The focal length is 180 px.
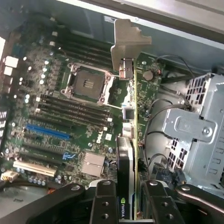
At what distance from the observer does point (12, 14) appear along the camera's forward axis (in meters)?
0.301

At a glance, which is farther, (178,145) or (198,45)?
(178,145)

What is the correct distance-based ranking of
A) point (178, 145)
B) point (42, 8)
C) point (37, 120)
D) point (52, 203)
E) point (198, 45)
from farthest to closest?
point (37, 120) → point (178, 145) → point (42, 8) → point (198, 45) → point (52, 203)

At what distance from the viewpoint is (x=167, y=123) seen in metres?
0.306

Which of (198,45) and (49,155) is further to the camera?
(49,155)

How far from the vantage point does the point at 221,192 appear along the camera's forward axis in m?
0.277

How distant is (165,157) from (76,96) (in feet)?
0.730

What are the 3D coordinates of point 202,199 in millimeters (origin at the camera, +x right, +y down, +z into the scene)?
(45, 43, 87)

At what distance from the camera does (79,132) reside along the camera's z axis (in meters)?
0.387

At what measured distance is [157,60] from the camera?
1.225 feet

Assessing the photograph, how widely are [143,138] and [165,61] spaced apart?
168 mm

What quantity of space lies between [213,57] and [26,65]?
0.350 metres

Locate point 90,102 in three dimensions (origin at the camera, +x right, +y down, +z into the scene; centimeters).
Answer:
(-4.4, -1.9, 38.2)

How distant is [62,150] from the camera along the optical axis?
38.9 cm

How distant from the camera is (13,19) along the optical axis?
0.309 m

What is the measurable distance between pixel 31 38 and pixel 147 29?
9.98 inches

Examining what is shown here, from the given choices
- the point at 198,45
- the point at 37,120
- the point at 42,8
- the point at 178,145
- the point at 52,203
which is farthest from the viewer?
the point at 37,120

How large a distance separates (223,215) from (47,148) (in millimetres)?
363

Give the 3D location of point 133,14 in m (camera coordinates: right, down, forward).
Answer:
(0.027, -0.123, 0.231)

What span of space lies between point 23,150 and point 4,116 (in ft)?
0.260

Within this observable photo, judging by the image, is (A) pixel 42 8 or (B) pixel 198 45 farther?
(A) pixel 42 8

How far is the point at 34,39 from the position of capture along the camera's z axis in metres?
0.379

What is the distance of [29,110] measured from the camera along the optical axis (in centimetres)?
38.7
